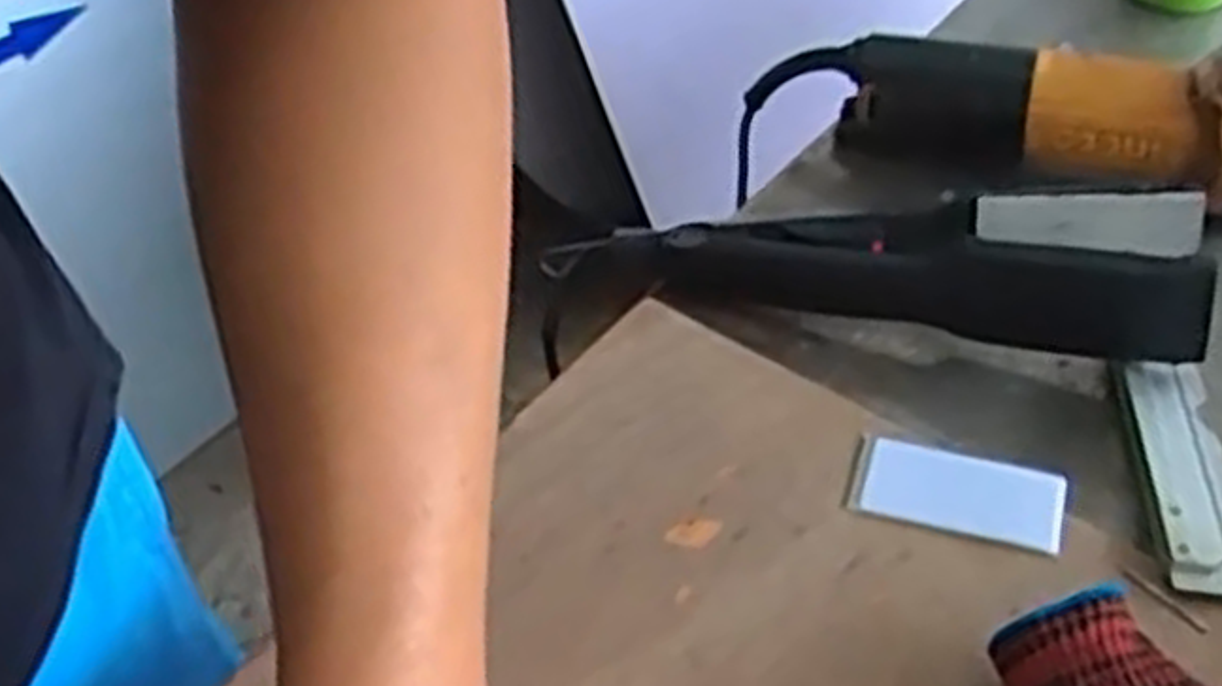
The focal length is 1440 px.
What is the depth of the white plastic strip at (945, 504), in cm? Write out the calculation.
Endpoints: (854, 472), (1064, 518)
True size: about 8.5 cm
Apparent size = sqrt((1064 - 854)^2 + (518 - 472)^2) = 215 px
Distance = focal length * true size / apparent size = 1440 * 8.5 / 215 = 56.9 cm
